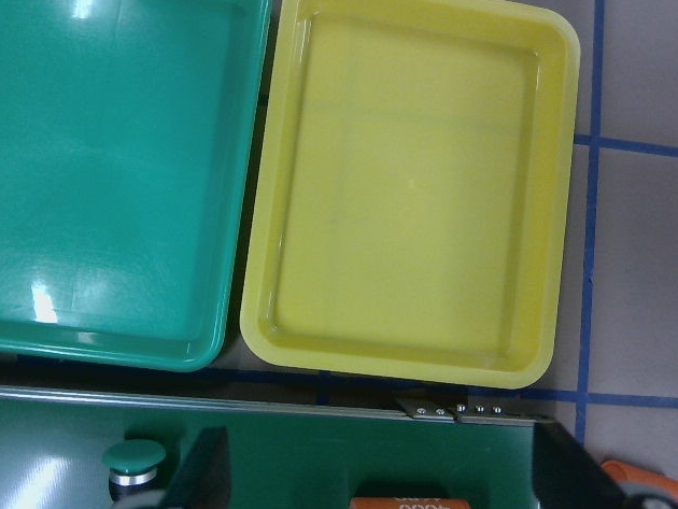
Question: Determine the distance from pixel column 10, row 335 to pixel column 117, row 403. In millimetres, please. Leave out the unit.
Answer: 119

Question: What's the distance to pixel column 645, row 188 from the camera position (millimetres)? Leave out the unit.
Answer: 471

Question: Where along the depth axis is pixel column 359, row 465, counting from the camera (millimetres)? Leave out the unit.
Answer: 361

